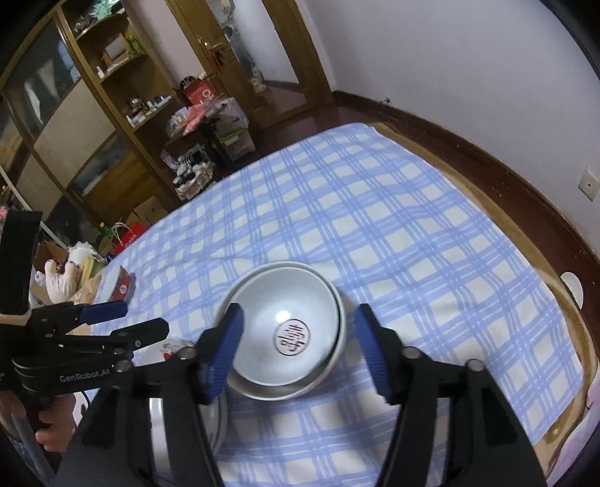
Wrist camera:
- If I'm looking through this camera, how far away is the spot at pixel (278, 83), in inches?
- Maybe 110.6 inches.
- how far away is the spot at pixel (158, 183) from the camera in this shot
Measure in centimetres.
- It's roughly 130.2 centimetres from the lens.
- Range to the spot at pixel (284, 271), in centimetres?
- The spot at pixel (284, 271) sits about 23.2 centimetres away.
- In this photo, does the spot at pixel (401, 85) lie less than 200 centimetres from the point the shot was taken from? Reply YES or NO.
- YES.
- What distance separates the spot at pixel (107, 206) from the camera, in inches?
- Roughly 49.7 inches.
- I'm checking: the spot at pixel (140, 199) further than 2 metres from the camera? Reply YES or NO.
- NO.
